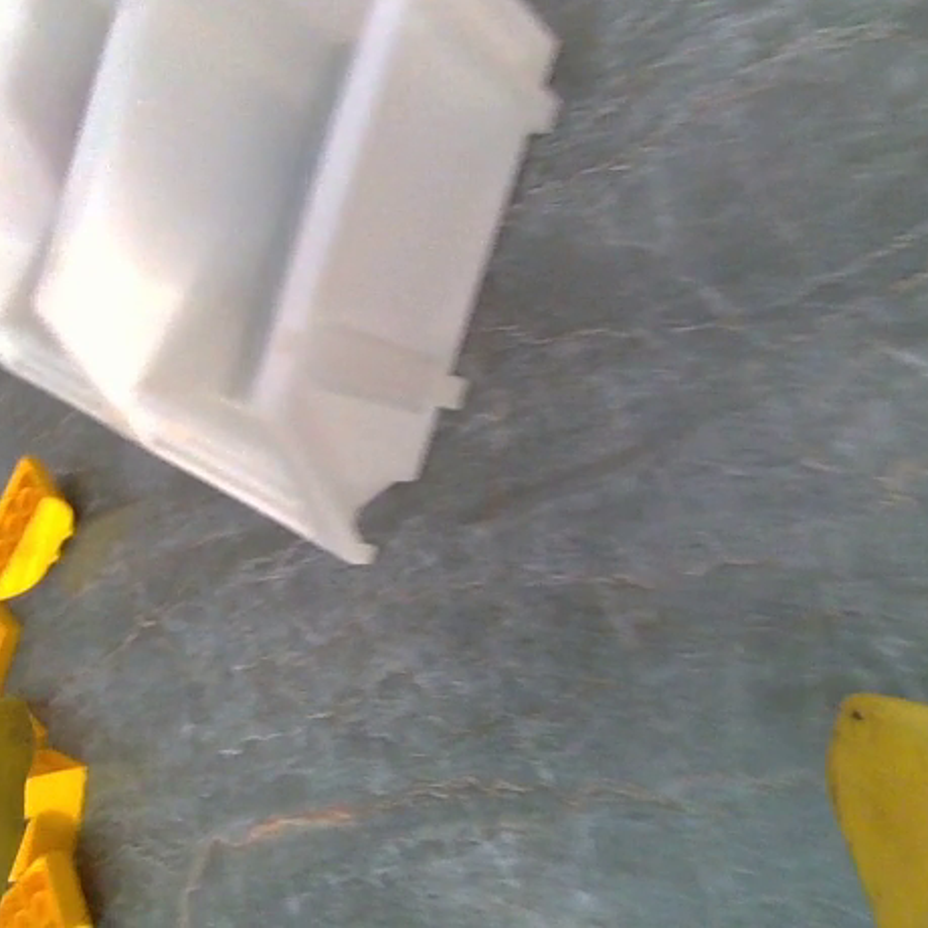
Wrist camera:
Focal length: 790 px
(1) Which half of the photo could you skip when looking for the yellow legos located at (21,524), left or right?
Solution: Right
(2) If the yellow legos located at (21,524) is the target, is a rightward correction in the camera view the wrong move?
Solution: Yes
